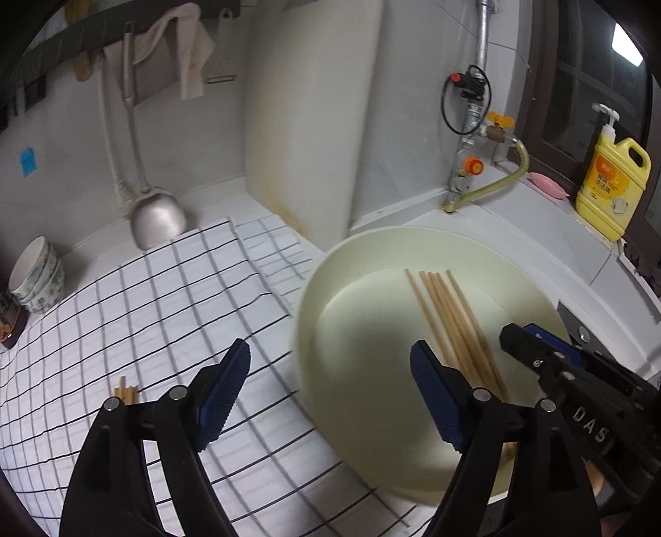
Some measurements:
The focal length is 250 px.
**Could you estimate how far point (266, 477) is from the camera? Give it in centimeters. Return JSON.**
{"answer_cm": 15.9}

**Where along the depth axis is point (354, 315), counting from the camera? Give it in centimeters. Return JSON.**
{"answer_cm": 26.4}

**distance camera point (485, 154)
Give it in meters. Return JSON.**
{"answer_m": 0.403}

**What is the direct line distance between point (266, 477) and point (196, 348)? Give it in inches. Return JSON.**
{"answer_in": 6.0}

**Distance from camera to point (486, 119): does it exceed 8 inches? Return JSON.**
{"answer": true}

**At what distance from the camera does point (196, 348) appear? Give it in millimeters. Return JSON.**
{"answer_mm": 242}

